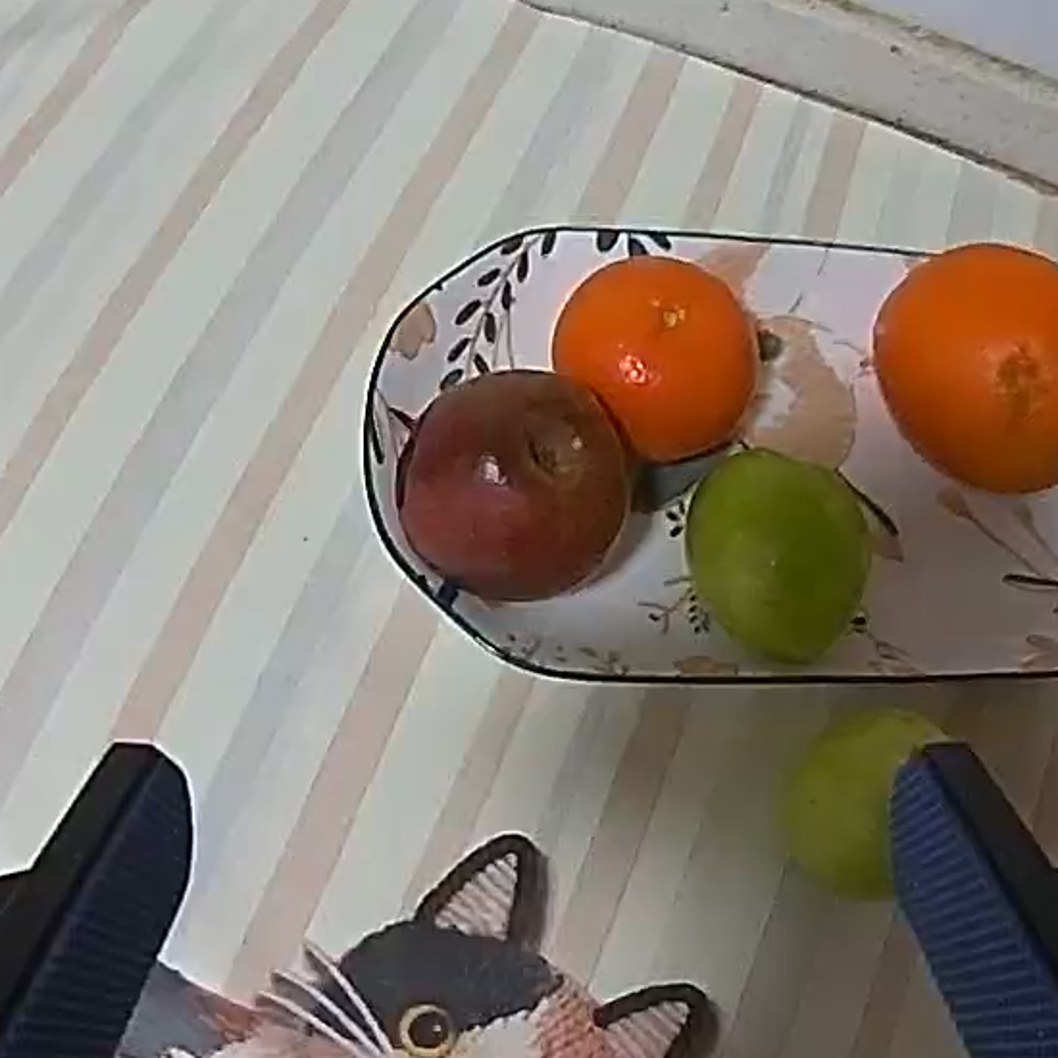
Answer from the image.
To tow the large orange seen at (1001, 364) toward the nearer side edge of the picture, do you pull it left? No
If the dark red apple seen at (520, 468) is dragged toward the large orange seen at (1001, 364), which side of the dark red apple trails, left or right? Left
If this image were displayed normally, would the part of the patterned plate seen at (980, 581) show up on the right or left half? Right
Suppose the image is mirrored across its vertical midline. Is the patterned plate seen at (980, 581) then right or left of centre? Left
